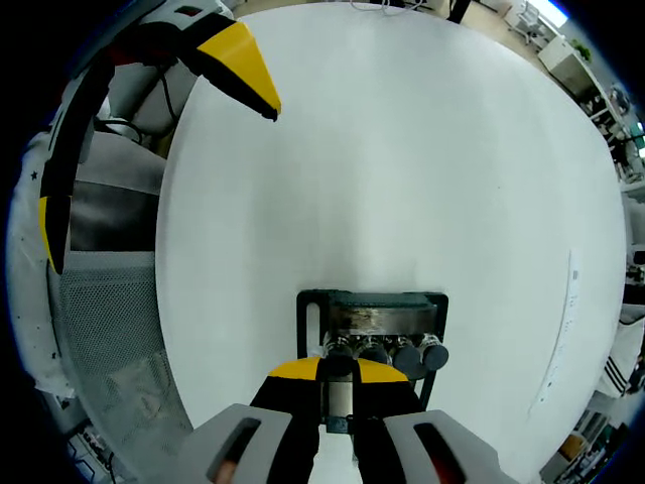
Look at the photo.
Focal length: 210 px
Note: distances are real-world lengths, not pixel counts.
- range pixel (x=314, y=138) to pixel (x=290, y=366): 188 millimeters
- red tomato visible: No
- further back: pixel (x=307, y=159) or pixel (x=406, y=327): Pixel (x=307, y=159)
